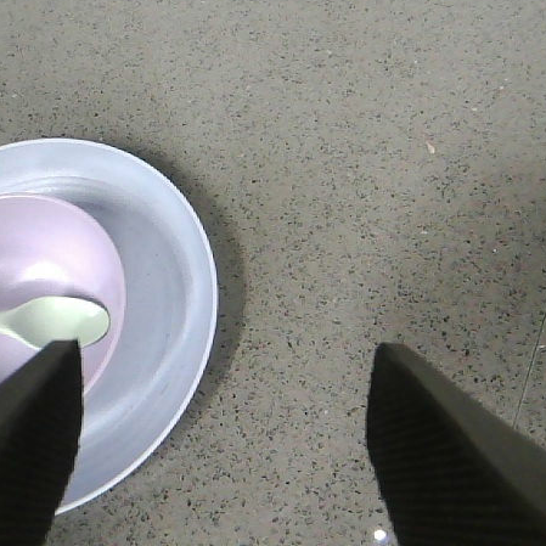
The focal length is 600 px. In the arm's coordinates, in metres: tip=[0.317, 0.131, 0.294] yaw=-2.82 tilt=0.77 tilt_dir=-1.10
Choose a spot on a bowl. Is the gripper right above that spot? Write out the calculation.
Bowl: pixel (6, 251)
Where the gripper would land: (278, 449)
Offset right in the image: about -0.159 m
Offset up in the image: about 0.109 m
Image right, in the arm's axes = (cos(yaw), sin(yaw)) = (cos(-2.82), sin(-2.82)) = (-0.949, -0.316)
Image up, in the arm's axes = (-sin(yaw), cos(yaw)) = (0.316, -0.949)
Move = offset right * image right + offset up * image up = -0.159 * (-0.949, -0.316) + 0.109 * (0.316, -0.949) = (0.185, -0.053) m
Target = tip + move = (0.317, 0.131) + (0.185, -0.053) = (0.502, 0.078) m
Distance to move = sqrt(0.185^2 + (-0.053)^2) = 0.192 m
Lined up (within 0.02 m)? 0.192 >= 0.02, so no
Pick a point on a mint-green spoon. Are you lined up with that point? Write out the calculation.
Mint-green spoon: pixel (48, 320)
Where the gripper would land: (278, 449)
Offset right in the image: about -0.127 m
Offset up in the image: about 0.065 m
Image right, in the arm's axes = (cos(yaw), sin(yaw)) = (cos(-2.82), sin(-2.82)) = (-0.949, -0.316)
Image up, in the arm's axes = (-sin(yaw), cos(yaw)) = (0.316, -0.949)
Move = offset right * image right + offset up * image up = -0.127 * (-0.949, -0.316) + 0.065 * (0.316, -0.949) = (0.141, -0.022) m
Target = tip + move = (0.317, 0.131) + (0.141, -0.022) = (0.458, 0.109) m
Distance to move = sqrt(0.141^2 + (-0.022)^2) = 0.143 m
Lined up (within 0.02 m)? 0.143 >= 0.02, so no
